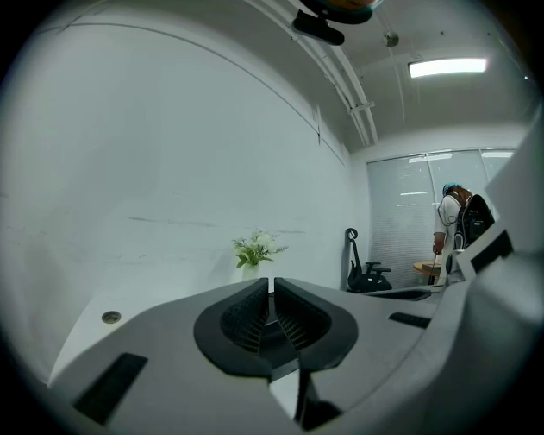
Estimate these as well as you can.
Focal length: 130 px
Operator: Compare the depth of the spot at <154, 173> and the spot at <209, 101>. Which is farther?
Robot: The spot at <209, 101>, I'd say.
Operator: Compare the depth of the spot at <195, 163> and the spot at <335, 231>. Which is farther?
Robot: The spot at <335, 231>, I'd say.
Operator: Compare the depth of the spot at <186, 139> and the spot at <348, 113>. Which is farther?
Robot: The spot at <348, 113>, I'd say.
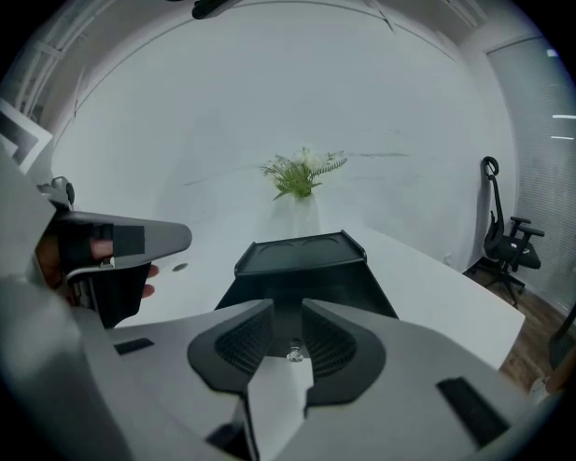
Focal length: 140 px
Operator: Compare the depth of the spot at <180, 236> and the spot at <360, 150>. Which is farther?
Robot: The spot at <360, 150>, I'd say.
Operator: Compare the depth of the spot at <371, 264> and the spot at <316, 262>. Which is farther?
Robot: The spot at <371, 264>, I'd say.
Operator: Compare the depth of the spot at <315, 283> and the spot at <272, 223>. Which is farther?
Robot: The spot at <272, 223>, I'd say.
